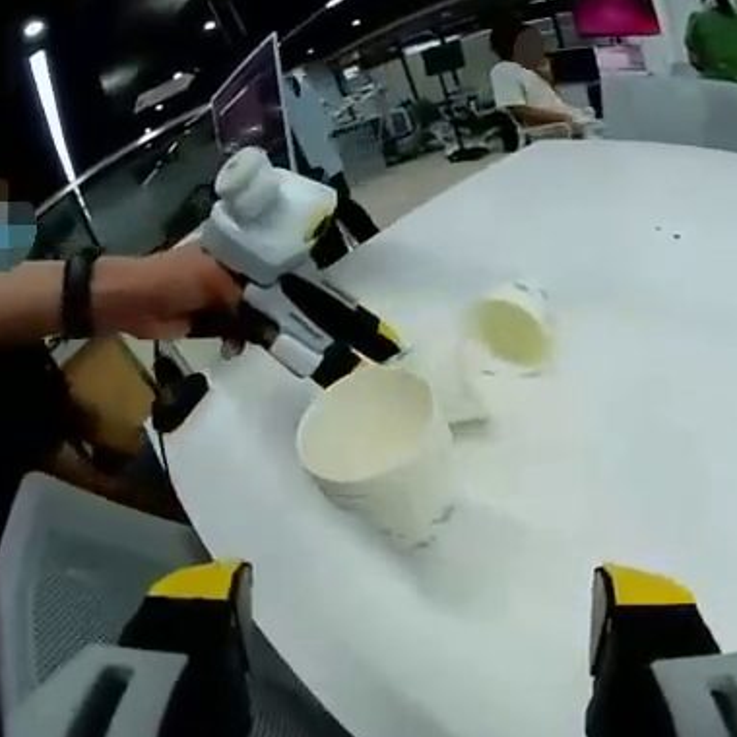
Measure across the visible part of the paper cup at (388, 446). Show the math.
Real size ≈ 7.2 cm
Edge pixels: (346, 509), (430, 385)
Apparent size = √((430 − 346)² + (509 − 385)²) = 150 px
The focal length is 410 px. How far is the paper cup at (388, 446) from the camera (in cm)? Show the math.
Depth = focal length × real size ÷ apparent size = 410 × 7.2 ÷ 150 = 19.7 cm
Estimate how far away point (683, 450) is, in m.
0.234
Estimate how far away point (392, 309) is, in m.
0.495
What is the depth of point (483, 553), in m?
0.233
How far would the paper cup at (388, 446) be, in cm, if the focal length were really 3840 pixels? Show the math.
Depth = focal length × real size ÷ apparent size = 3840 × 7.2 ÷ 150 = 184.3 cm
